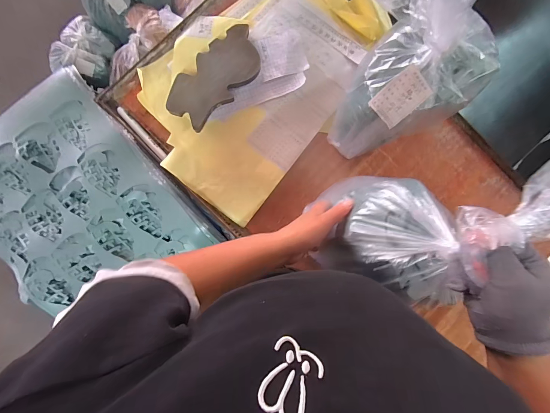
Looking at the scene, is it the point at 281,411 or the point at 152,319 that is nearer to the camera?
the point at 281,411

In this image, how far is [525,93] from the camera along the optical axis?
1009mm

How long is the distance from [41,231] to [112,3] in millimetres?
824

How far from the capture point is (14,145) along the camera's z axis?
0.963 metres

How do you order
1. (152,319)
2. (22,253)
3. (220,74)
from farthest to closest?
(22,253) > (220,74) > (152,319)

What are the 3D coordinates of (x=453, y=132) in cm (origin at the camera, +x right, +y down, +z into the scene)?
(36.6, -15.2, 60.5)

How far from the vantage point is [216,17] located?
1.848 ft

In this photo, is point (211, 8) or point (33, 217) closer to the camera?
point (211, 8)

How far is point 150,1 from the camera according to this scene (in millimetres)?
1053

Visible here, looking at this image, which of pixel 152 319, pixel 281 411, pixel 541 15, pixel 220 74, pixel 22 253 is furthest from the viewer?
pixel 541 15

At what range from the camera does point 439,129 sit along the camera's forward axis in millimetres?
603

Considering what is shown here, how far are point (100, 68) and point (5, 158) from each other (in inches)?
17.93

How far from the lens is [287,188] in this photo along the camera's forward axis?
0.571 metres

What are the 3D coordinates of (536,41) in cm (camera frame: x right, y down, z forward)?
(92.5, -58.3, 104.3)

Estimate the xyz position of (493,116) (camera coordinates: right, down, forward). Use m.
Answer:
(0.764, -0.314, 1.030)

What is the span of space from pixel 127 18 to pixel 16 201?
750 mm

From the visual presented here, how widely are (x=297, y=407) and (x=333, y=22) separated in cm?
64.7

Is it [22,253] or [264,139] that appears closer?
[264,139]

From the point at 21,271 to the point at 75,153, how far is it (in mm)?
421

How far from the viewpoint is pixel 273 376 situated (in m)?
0.149

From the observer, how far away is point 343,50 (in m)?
0.584

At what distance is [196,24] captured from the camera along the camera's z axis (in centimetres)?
56.6

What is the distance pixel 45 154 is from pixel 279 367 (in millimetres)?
1163
